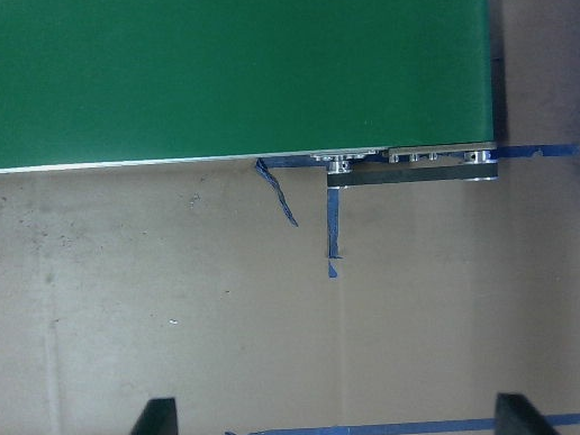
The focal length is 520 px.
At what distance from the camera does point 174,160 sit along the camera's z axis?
374mm

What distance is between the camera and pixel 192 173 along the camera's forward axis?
0.446 m

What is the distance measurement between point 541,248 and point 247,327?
0.265m

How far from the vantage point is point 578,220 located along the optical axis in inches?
17.86

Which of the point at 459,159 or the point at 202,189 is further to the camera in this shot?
the point at 202,189

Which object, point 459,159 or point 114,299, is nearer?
point 459,159

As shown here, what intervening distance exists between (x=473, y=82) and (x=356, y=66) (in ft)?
0.279

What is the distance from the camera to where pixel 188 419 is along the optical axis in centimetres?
46.0

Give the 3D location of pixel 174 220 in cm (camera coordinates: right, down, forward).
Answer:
(-9.9, 0.3, 44.9)

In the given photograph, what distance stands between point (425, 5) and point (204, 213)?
0.780 ft

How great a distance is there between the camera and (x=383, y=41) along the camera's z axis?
0.373 m

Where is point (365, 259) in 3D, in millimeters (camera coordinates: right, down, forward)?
(66, 36, 453)

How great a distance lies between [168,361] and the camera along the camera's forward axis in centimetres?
45.7

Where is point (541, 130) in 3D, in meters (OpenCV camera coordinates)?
(0.216, -0.075, 0.448)

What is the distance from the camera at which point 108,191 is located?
0.446 meters

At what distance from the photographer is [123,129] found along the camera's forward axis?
0.373 metres

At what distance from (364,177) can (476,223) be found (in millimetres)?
123

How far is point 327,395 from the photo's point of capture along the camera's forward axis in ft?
1.511

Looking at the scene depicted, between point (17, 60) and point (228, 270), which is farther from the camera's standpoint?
point (228, 270)

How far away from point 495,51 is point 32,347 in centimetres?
47.2

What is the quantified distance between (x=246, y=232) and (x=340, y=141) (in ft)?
0.410
